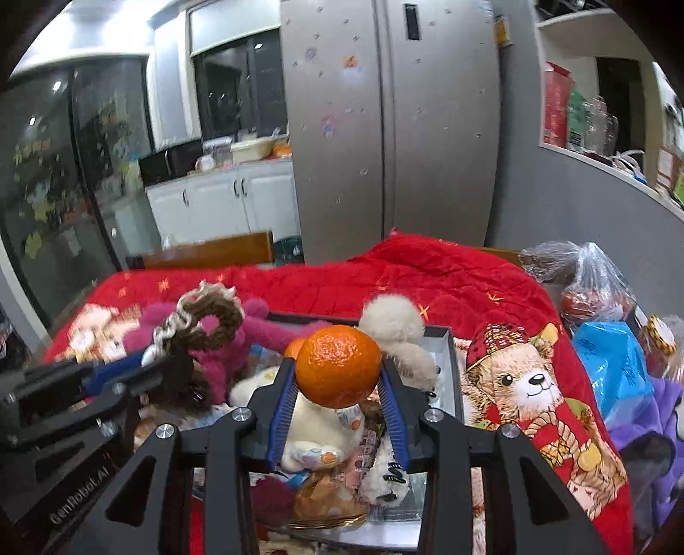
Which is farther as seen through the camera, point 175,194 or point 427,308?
point 175,194

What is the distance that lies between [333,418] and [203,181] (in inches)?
70.70

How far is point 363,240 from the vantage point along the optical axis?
1.208 metres

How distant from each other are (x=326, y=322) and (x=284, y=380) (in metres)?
0.176

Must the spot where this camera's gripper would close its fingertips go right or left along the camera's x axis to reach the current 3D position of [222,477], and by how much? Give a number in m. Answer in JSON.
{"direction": "left", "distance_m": 0.029}

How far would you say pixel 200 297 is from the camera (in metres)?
0.125

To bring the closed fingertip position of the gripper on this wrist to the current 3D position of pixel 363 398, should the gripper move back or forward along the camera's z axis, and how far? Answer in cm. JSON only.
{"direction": "back", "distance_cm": 2.3}

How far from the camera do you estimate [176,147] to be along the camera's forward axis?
1.354m

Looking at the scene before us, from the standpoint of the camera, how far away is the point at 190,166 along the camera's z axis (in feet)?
5.045

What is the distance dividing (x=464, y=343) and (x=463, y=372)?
3.6cm

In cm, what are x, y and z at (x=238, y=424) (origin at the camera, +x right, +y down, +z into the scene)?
(-2.9, 3.9, 6.8)

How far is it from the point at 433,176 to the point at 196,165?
1609 millimetres

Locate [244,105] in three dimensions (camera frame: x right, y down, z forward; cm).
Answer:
(-71.1, -146.5, 155.2)

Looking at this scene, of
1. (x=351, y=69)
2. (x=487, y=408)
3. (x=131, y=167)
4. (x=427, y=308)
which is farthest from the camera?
(x=131, y=167)

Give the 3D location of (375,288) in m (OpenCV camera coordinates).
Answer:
(0.056, -0.009, 0.372)

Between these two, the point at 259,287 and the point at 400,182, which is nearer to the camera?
the point at 259,287

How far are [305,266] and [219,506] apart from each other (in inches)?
15.91

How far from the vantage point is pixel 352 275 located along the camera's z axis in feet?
1.317

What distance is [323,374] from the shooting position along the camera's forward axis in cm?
10.1

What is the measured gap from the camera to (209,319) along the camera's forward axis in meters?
0.195

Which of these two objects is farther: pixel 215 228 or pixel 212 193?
pixel 215 228

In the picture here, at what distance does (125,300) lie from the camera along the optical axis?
39.3cm

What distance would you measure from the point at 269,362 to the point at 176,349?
129mm

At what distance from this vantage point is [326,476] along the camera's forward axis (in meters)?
0.153

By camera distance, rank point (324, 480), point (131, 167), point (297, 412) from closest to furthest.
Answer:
1. point (324, 480)
2. point (297, 412)
3. point (131, 167)

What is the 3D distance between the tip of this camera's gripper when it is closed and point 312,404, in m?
0.067

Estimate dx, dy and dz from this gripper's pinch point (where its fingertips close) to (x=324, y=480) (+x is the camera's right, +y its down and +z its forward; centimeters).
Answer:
(-1.0, 9.1, 1.8)
